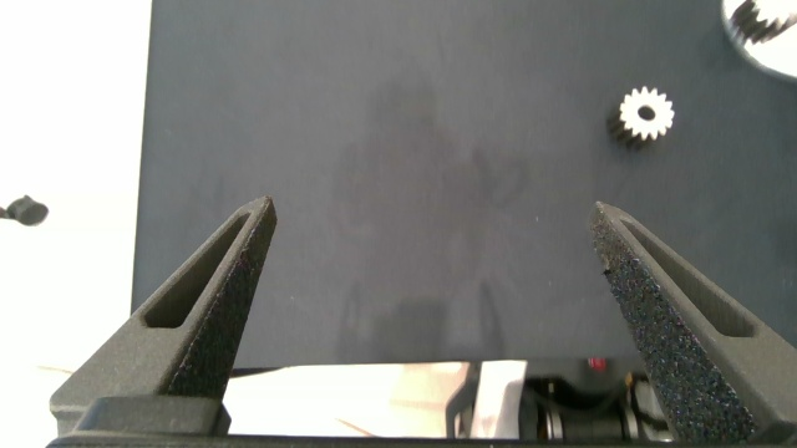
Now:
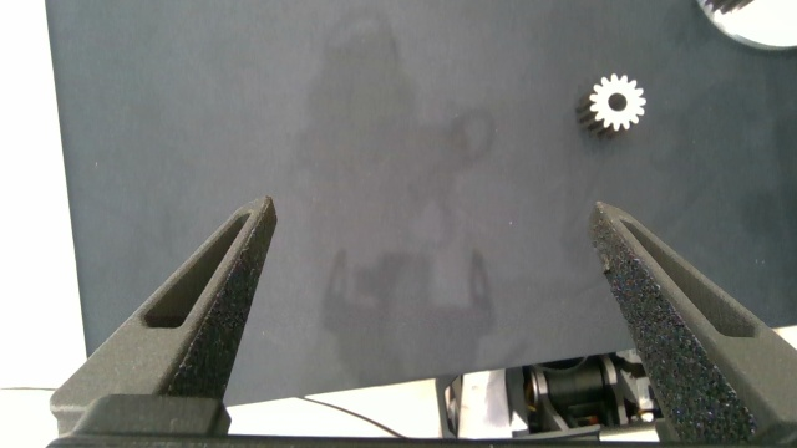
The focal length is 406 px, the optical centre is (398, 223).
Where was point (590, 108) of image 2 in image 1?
[620, 118]
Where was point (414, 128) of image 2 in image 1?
[453, 124]
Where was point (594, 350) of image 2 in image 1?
[612, 351]
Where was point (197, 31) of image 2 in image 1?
[271, 27]
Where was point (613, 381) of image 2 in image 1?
[633, 434]
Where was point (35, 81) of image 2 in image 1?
[130, 59]
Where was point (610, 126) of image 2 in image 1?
[638, 135]
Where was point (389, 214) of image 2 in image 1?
[422, 199]
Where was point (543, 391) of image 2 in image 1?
[558, 433]
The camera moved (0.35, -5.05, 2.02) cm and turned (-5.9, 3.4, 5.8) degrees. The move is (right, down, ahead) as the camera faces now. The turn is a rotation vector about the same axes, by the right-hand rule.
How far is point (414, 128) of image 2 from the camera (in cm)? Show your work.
Same point in image 1: (453, 124)
Lens distortion: small
Without the rotation = (453, 124) rotated by (5.9, -3.4, -5.8) degrees = (417, 75)
Disparity in y = 75 − 128 = -53 px
Pixels from centre = 75 − 223 = -148 px
Depth = (focal length × move down − pixels from centre × move ahead) ÷ disparity = (406 × (-5.05) − (-148) × 2.02) ÷ (-53) = (-2050.3 − (-298.96)) ÷ (-53) = -1751.34 ÷ (-53) = 33.0 cm
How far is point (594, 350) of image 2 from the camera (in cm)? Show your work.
Same point in image 1: (612, 351)
Lens distortion: small
Without the rotation = (612, 351) rotated by (5.9, -3.4, -5.8) degrees = (587, 284)
Disparity in y = 284 − 350 = -66 px
Pixels from centre = 284 − 223 = 61 px
Depth = (focal length × move down − pixels from centre × move ahead) ÷ disparity = (406 × (-5.05) − 61 × 2.02) ÷ (-66) = (-2050.3 − 123.22) ÷ (-66) = -2173.52 ÷ (-66) = 32.9 cm
